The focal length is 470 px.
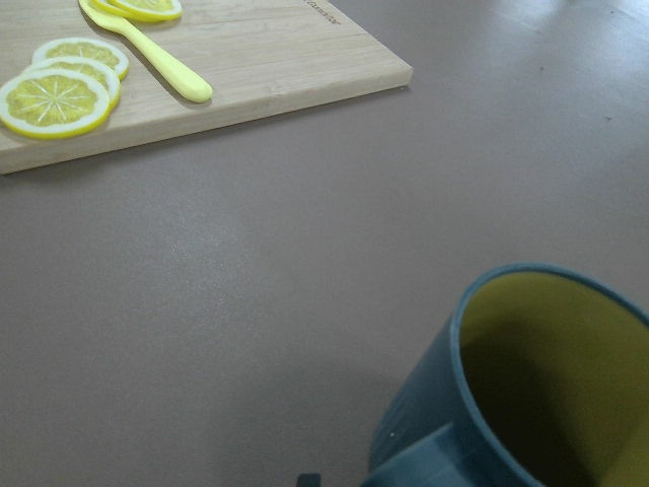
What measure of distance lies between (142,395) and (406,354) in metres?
0.12

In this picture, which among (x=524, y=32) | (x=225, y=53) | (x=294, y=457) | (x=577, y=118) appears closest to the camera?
(x=294, y=457)

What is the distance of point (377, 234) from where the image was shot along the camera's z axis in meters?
0.29

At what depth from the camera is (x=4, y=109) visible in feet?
0.84

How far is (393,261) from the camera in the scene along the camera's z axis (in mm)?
280

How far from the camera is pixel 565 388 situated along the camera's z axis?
0.607ft

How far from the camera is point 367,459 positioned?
20.1 cm

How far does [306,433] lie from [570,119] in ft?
1.32

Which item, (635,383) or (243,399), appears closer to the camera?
(635,383)

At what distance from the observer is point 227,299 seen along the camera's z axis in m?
0.24

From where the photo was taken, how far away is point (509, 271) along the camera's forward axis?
0.16 m

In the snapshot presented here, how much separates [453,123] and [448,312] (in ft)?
0.66

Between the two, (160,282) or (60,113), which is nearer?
(160,282)

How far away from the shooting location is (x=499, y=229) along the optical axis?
12.63 inches

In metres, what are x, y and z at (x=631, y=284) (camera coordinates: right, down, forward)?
(0.204, 0.026, 0.314)

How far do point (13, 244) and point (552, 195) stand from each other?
1.162 ft

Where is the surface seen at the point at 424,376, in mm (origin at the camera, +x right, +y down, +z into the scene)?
(32, 42, 154)

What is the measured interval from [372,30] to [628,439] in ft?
1.43

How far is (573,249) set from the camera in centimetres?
32.4

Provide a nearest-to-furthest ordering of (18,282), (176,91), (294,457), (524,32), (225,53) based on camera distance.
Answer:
(294,457) → (18,282) → (176,91) → (225,53) → (524,32)

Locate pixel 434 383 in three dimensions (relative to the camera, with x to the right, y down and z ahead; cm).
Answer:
(3.3, 4.1, 14.2)

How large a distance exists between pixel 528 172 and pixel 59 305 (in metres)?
0.34

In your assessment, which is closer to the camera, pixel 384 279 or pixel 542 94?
pixel 384 279
